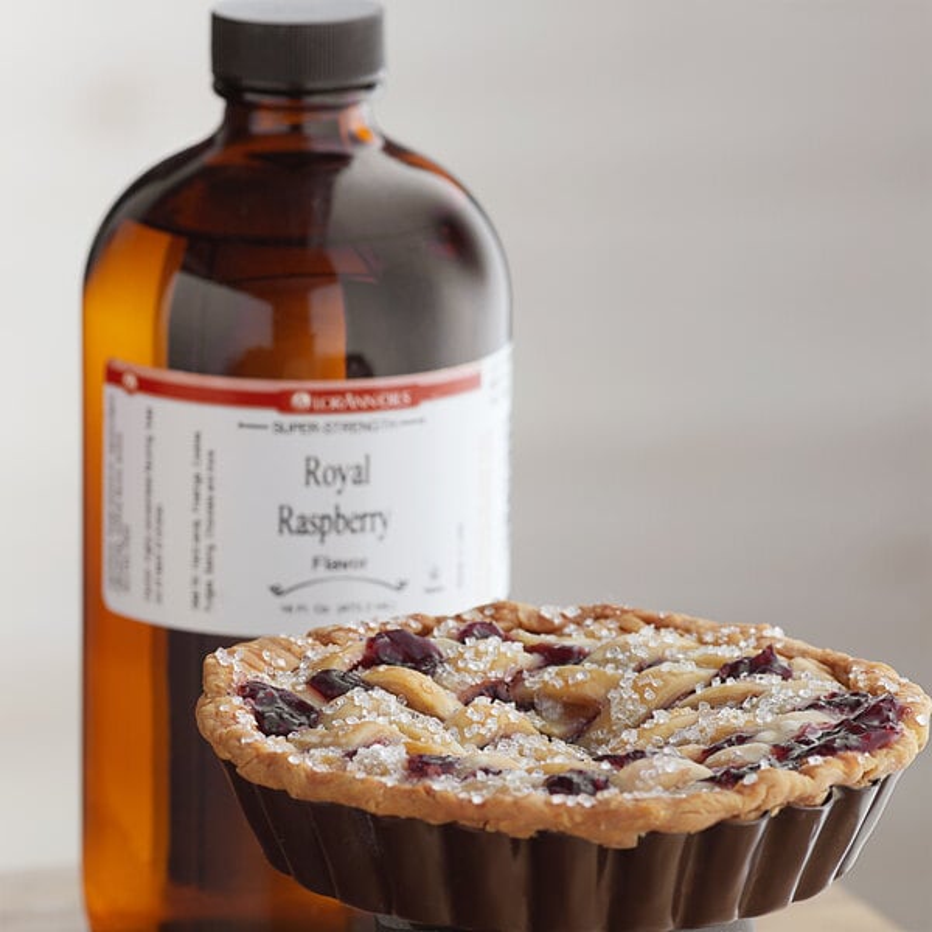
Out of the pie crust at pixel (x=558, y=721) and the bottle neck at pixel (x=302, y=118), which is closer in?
the pie crust
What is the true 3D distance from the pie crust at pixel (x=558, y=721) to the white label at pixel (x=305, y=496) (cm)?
8.7 centimetres
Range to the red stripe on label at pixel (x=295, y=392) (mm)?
582 millimetres
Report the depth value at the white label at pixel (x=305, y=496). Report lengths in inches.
23.1 inches
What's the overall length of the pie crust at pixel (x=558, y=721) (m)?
0.110 metres
